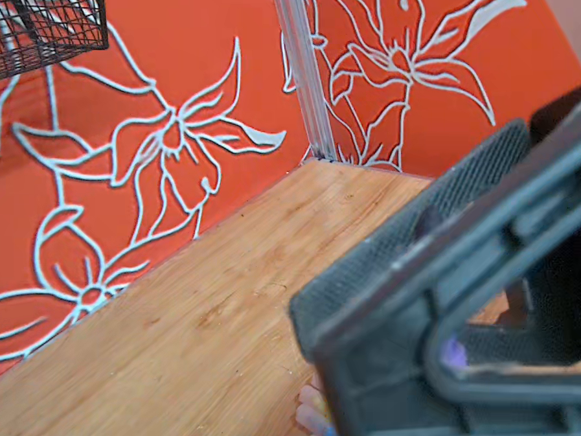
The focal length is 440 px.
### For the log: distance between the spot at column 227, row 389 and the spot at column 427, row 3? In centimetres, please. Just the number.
55.5

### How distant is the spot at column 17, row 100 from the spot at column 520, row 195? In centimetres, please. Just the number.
62.5

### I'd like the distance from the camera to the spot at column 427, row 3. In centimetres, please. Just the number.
63.8

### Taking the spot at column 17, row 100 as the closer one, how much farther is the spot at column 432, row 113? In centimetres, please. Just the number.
12.8

